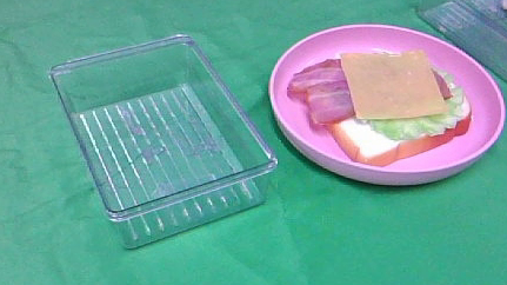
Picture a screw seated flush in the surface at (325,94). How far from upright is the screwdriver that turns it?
About 14°
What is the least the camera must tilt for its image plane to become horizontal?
About 47°
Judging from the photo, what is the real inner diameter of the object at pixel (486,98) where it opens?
About 20.1 cm
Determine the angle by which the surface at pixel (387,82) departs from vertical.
About 87°
